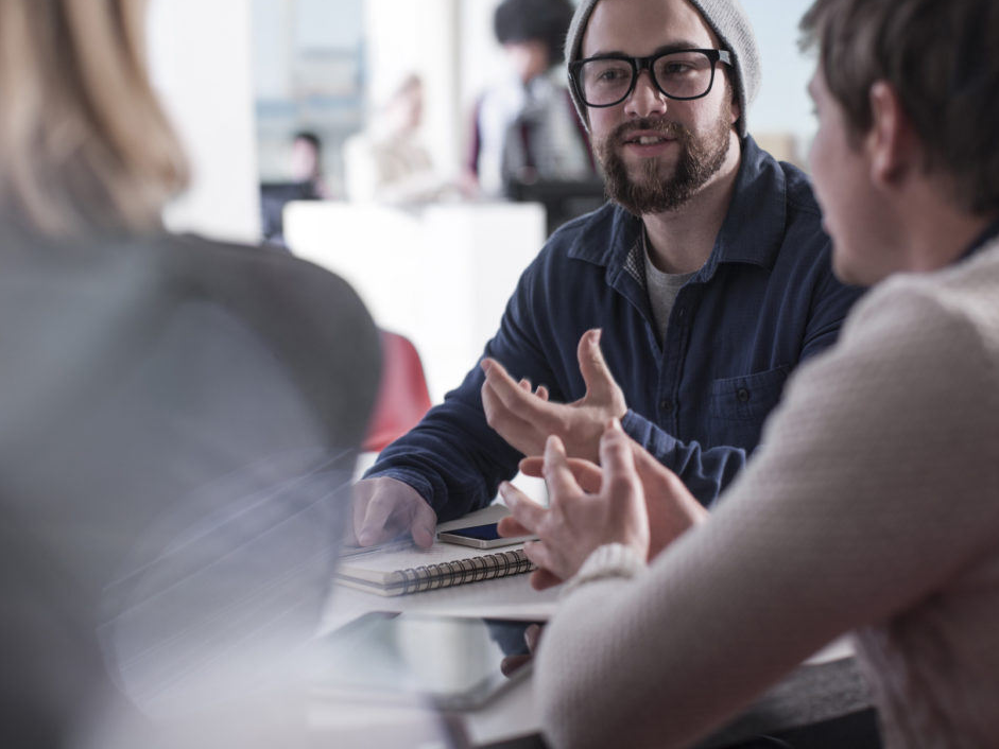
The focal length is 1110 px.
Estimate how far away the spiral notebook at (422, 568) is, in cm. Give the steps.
Opposite edges: (336, 578), (527, 556)
Actual span ~ 21.0 cm
Span in pixels = sqrt((527 - 336)**2 + (578 - 556)**2) = 192 px
Distance from the camera = focal length * actual span / span in pixels = 1110 * 21.0 / 192 = 121.4 cm
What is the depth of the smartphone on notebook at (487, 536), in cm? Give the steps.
Opposite edges: (437, 538), (527, 538)
Actual span ~ 10.8 cm
Span in pixels = 527 - 437 = 90 px
Distance from the camera = focal length * actual span / span in pixels = 1110 * 10.8 / 90 = 133.2 cm
